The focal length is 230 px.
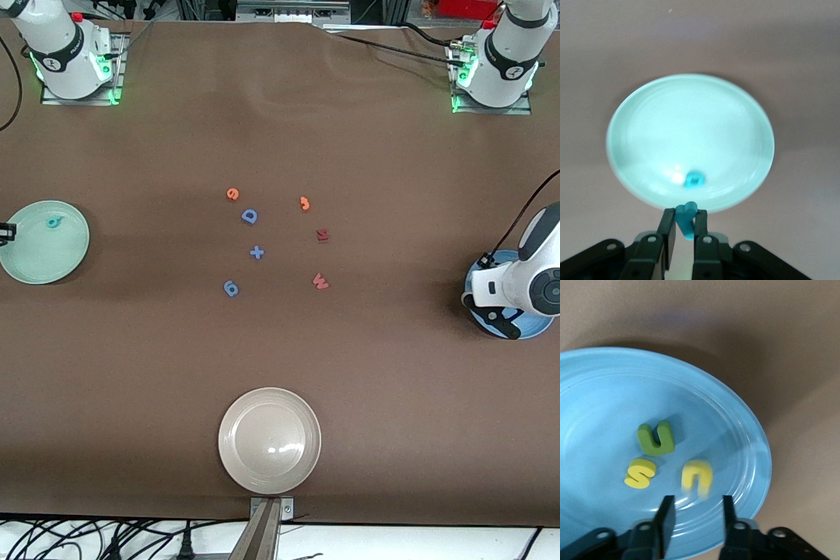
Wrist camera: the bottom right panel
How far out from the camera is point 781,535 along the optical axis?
10.3 cm

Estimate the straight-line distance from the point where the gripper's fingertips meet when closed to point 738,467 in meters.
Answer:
0.04

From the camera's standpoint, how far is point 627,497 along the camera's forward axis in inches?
7.50

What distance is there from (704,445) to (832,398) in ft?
0.34

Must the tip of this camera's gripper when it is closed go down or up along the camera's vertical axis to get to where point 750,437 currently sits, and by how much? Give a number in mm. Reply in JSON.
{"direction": "up", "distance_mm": 52}

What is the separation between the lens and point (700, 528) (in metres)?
0.20

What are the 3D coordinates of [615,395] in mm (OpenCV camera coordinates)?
(-54, -16, 148)

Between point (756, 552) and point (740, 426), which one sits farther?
point (740, 426)

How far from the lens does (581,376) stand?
0.14 meters

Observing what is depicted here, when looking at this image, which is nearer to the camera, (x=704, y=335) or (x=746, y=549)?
(x=746, y=549)

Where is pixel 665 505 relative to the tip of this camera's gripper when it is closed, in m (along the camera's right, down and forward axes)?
(-0.021, -0.009, -0.020)

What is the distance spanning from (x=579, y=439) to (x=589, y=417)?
0.067 ft

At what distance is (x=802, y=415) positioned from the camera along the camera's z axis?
169 mm

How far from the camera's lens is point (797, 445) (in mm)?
182

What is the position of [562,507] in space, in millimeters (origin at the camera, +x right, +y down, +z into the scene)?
(-111, 71, 185)

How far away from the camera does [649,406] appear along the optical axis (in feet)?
0.50

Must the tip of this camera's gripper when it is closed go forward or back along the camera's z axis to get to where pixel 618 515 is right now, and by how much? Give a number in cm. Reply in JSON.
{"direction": "forward", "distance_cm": 3.5}

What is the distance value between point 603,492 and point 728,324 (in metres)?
0.16

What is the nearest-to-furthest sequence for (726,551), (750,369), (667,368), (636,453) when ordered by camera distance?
(726,551), (667,368), (750,369), (636,453)

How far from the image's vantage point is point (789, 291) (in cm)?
12.8

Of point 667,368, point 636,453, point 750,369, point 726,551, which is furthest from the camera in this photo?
point 636,453

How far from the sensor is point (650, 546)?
0.10 m

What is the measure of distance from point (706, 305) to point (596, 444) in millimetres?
120

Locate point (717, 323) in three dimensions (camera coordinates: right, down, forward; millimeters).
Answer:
(10, -58, 135)

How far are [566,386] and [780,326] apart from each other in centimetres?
13.6

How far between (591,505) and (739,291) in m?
0.19
